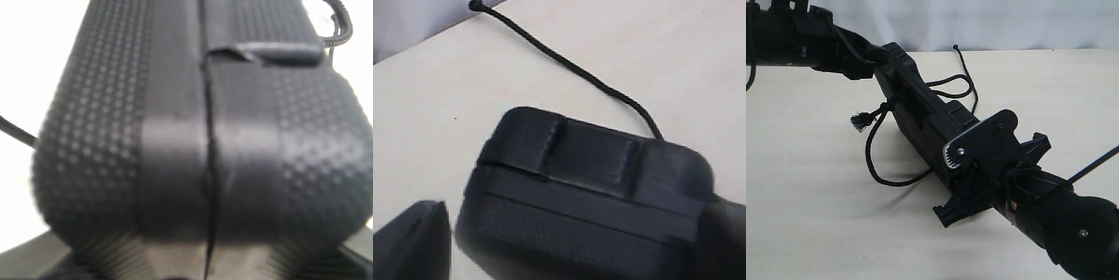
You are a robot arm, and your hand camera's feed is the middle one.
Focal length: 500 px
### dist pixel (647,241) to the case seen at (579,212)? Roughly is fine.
approximately 2 cm

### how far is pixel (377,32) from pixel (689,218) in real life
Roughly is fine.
approximately 43 cm

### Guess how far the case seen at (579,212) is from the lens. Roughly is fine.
approximately 16 cm

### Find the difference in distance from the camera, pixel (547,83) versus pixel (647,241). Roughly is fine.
approximately 35 cm

